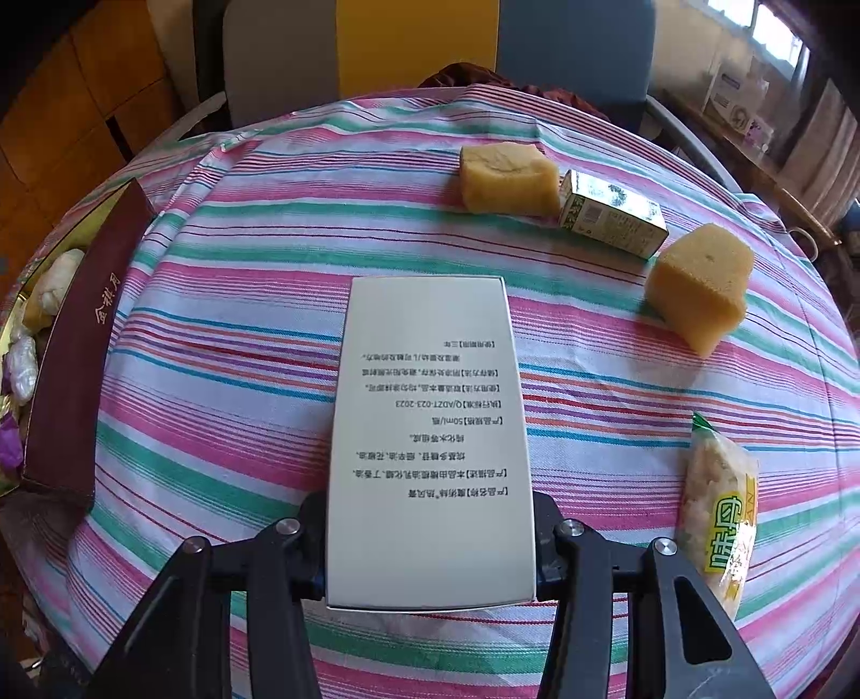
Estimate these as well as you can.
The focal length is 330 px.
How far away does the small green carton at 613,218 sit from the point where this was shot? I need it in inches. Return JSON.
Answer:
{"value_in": 6.4}
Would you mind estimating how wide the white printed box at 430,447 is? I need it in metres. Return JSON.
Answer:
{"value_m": 0.050}
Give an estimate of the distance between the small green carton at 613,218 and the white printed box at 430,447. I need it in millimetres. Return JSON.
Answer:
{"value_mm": 179}
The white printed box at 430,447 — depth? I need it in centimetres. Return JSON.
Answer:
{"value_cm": 8.0}
